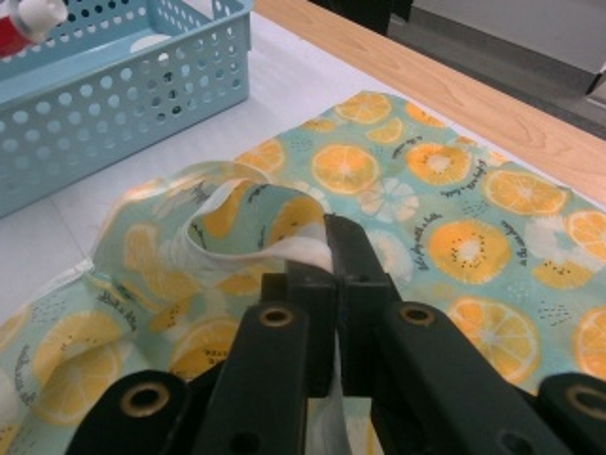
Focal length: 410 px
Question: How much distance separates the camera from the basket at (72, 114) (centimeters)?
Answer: The basket at (72, 114) sits about 27.6 cm away.

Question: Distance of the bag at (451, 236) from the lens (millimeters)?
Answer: Roughly 273 mm.

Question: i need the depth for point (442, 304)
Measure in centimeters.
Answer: About 24.6 cm from the camera.

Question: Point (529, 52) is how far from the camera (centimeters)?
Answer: I'd estimate 150.6 cm.

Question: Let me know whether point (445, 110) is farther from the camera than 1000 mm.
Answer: no

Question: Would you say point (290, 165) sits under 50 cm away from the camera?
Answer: yes

